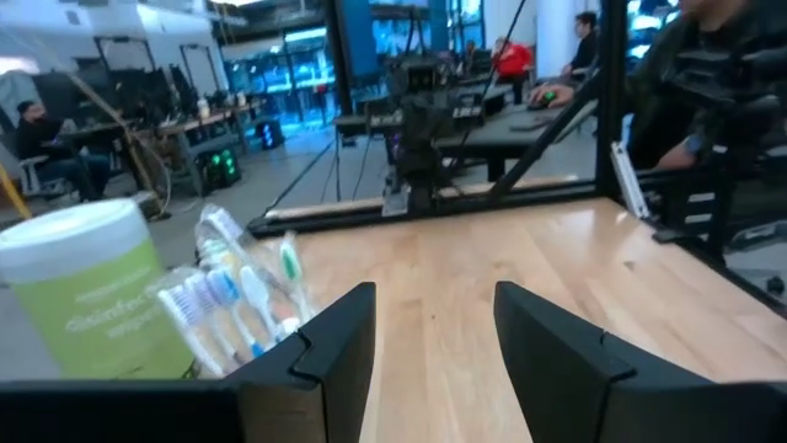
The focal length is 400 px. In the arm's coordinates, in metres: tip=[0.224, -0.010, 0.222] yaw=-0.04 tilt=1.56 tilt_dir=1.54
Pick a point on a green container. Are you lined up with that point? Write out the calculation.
Green container: at (85, 307)
Where the gripper would land if it went straight down: below the picture
Offset right in the picture ≈ -0.281 m
Offset up in the picture ≈ 0.181 m
Picture right, in the arm's axes = (cos(yaw), sin(yaw)) = (cos(-0.04), sin(-0.04)) = (0.999, -0.040)
Picture up, in the arm's axes = (-sin(yaw), cos(yaw)) = (0.040, 0.999)
Move = offset right × picture right + offset up × picture up = -0.281 × (0.999, -0.040) + 0.181 × (0.040, 0.999) = (-0.273, 0.192) m
Target = tip + move = (0.224, -0.010) + (-0.273, 0.192) = (-0.049, 0.182) m
Distance to move = √((-0.273)² + 0.192²) = 0.334 m
Lined up (within 0.02 m)? 0.334 ≥ 0.02, so no
